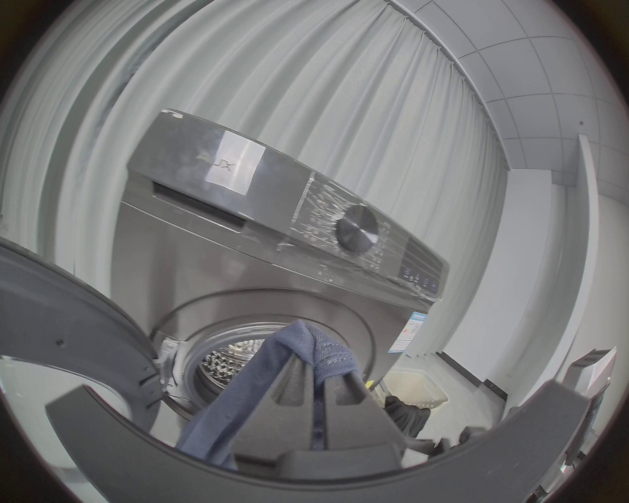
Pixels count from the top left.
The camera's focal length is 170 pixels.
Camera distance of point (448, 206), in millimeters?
1047mm
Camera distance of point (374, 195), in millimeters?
834mm
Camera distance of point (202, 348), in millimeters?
203mm
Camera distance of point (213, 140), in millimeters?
148mm
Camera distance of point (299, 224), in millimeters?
191mm
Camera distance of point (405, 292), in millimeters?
283mm
